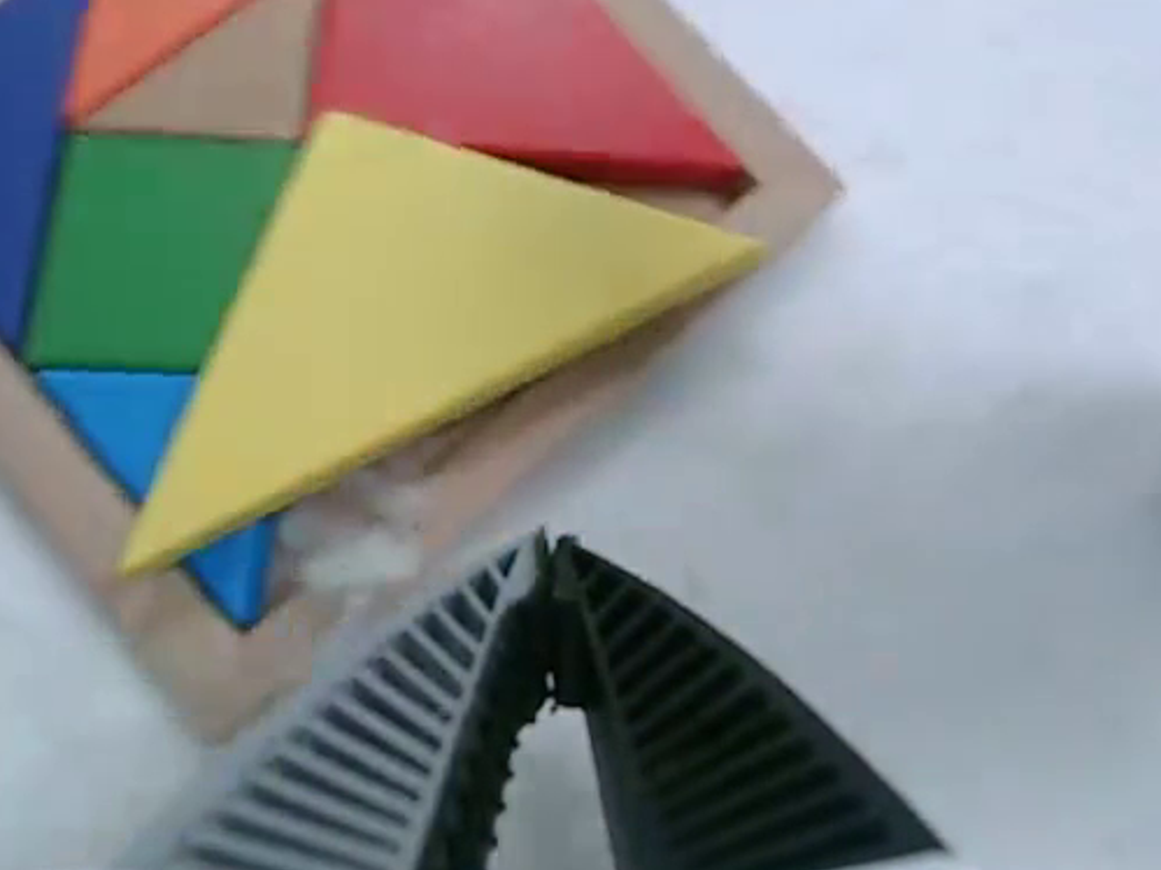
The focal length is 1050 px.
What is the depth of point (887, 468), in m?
0.162
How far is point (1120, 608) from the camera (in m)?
0.157
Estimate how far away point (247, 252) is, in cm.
15.9
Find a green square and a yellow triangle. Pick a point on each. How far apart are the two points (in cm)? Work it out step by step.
Green square: at (157, 217), depth ≈ 16.0 cm
Yellow triangle: at (426, 275), depth ≈ 15.8 cm
Offset in the image plane ≈ 4.2 cm
Depth offset = 16.0 − 15.8 = 0.2 cm
Straight-line distance = √(offset in the image plane² + depth offset²) = √(4.2² + 0.2²) = 4.2 cm
